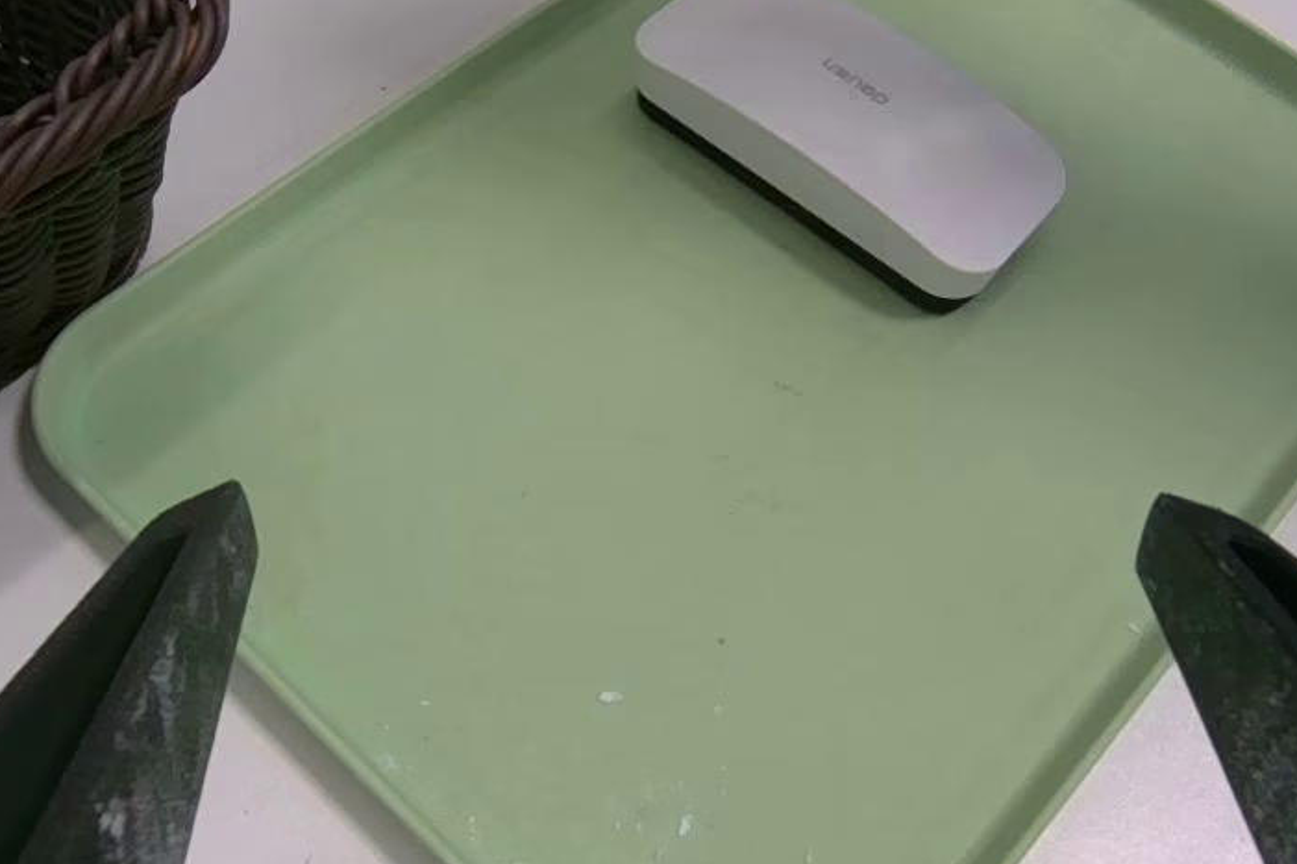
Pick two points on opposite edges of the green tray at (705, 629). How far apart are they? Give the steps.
Real span ≈ 26.9 cm
Edge pixels: (395, 109), (1146, 685)
Span in pixels = √((1146 − 395)² + (685 − 109)²) = 946 px
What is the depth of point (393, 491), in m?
0.313
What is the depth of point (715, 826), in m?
0.282
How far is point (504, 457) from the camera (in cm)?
32.0
